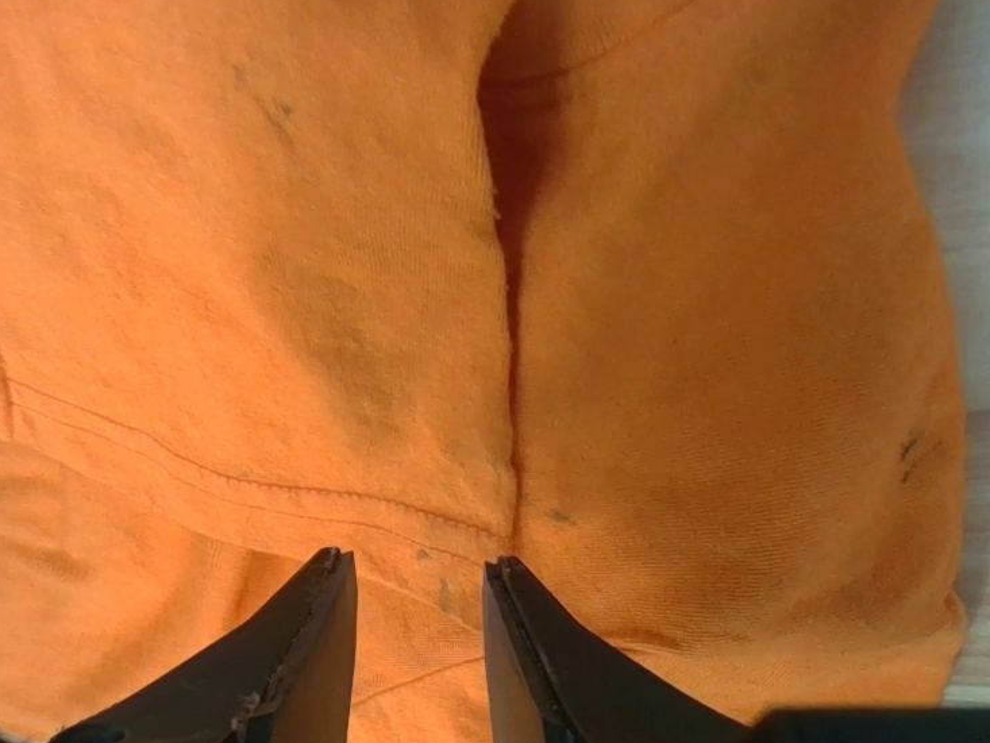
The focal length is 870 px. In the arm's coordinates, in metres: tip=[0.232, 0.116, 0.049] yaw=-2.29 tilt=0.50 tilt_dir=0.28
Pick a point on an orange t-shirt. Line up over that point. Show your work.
Orange t-shirt: pixel (232, 289)
Spot straight below the gripper: (458, 502)
Gap right in the picture: about -0.037 m
Gap up in the picture: about 0.041 m
Picture right, in the arm's axes = (cos(yaw), sin(yaw)) = (cos(-2.29), sin(-2.29)) = (-0.659, -0.752)
Picture up, in the arm's axes = (-sin(yaw), cos(yaw)) = (0.752, -0.659)
Move = gap right * picture right + gap up * picture up = -0.037 * (-0.659, -0.752) + 0.041 * (0.752, -0.659) = (0.055, 0.001) m
Target = tip + move = (0.232, 0.116) + (0.055, 0.001) = (0.287, 0.117) m
Distance to move = sqrt(0.055^2 + 0.001^2) = 0.055 m
Lined up already (within 0.02 m)? 0.055 >= 0.02, so no
